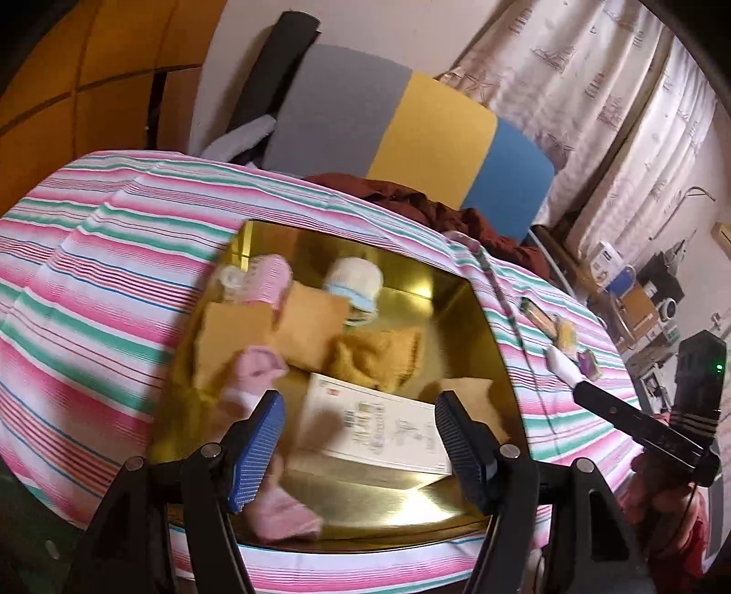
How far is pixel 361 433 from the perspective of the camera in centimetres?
15.1

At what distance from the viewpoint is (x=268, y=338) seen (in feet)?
0.660

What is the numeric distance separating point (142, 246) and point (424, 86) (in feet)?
3.282

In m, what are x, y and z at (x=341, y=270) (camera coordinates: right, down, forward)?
(-0.018, -0.048, 0.273)

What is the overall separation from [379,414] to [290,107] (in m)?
1.013

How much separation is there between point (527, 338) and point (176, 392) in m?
0.487

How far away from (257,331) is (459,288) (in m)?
0.250

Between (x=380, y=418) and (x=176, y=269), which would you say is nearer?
(x=380, y=418)

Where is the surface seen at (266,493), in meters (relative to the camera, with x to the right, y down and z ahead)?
(-0.055, 0.103, 0.136)

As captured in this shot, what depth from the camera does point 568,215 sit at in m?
1.133

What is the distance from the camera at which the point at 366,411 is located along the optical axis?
0.162m

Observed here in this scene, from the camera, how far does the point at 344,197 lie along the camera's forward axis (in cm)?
47.5

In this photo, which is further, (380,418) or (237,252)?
(237,252)

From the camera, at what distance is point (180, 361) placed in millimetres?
149

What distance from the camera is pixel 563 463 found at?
263 millimetres

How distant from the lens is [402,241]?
17.37 inches

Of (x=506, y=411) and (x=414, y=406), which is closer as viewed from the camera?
(x=414, y=406)

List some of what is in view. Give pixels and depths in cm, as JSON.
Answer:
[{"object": "gold tin tray", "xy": [462, 293], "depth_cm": 33.7}, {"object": "cream rolled sock", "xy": [357, 279], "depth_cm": 27.0}, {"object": "pink striped sock", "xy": [256, 379], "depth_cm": 15.5}, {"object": "cream printed box", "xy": [379, 425], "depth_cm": 15.8}]
